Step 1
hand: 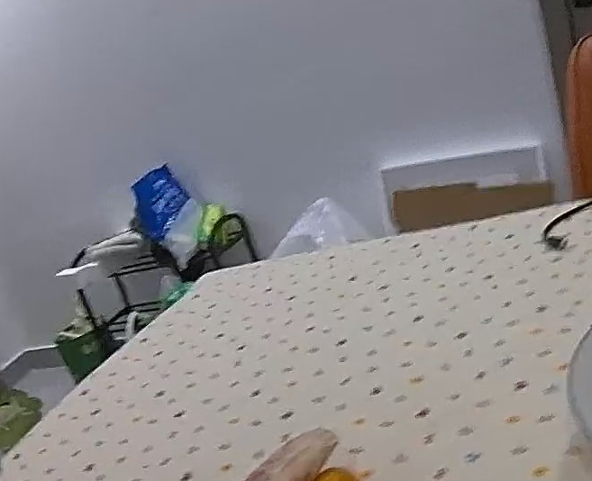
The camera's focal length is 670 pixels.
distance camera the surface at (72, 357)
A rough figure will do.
2.3 metres
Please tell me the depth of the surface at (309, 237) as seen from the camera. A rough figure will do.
1.8 metres
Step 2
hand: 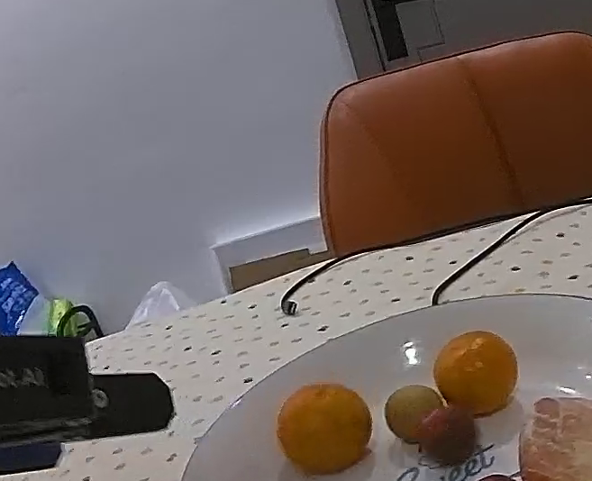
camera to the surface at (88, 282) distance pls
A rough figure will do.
2.0 metres
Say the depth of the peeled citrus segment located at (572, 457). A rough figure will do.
0.2 metres
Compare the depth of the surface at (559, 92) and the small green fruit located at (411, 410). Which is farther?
the surface at (559, 92)
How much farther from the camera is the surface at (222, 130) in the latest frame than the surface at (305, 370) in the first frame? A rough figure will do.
1.4 metres
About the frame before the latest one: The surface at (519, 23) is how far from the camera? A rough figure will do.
1.6 metres
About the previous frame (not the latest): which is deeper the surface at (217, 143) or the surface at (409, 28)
the surface at (217, 143)
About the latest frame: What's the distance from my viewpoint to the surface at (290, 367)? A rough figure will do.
0.3 metres
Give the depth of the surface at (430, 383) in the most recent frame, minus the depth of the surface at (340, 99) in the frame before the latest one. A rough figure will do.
-1.6 metres
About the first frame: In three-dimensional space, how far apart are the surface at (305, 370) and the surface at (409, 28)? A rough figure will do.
1.5 metres
